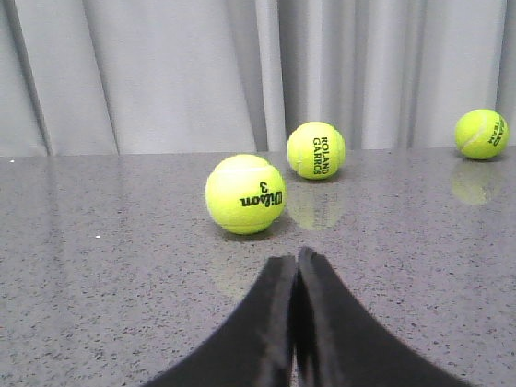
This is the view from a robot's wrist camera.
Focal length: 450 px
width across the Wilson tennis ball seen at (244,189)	6.5 centimetres
